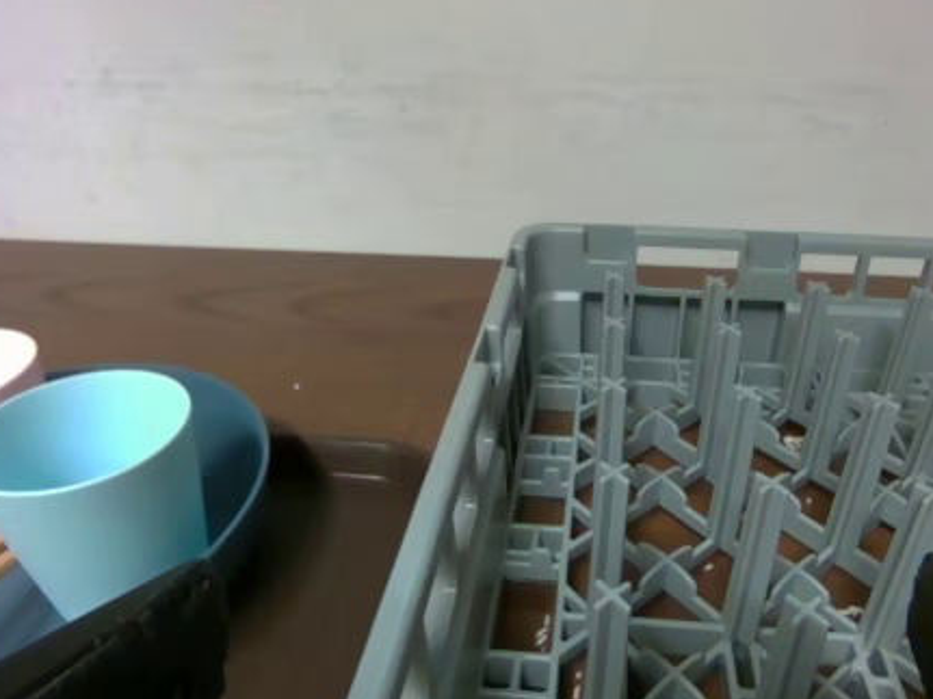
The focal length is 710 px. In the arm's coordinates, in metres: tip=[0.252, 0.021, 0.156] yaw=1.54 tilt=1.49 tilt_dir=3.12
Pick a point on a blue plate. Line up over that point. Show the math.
Blue plate: at (7, 615)
Where the gripper would land: below the picture
Error right in the picture ≈ -0.227 m
Error up in the picture ≈ 0.130 m
Picture right, in the arm's axes = (cos(yaw), sin(yaw)) = (cos(1.54), sin(1.54)) = (0.031, 1.000)
Picture up, in the arm's axes = (-sin(yaw), cos(yaw)) = (-1.000, 0.031)
Move = error right × picture right + error up × picture up = -0.227 × (0.031, 1.000) + 0.130 × (-1.000, 0.031) = (-0.137, -0.223) m
New position = tip + move = (0.252, 0.021) + (-0.137, -0.223) = (0.115, -0.202) m
Length of the move = √((-0.137)² + (-0.223)²) = 0.262 m
Lined up already (within 0.02 m)? 0.262 ≥ 0.02, so no
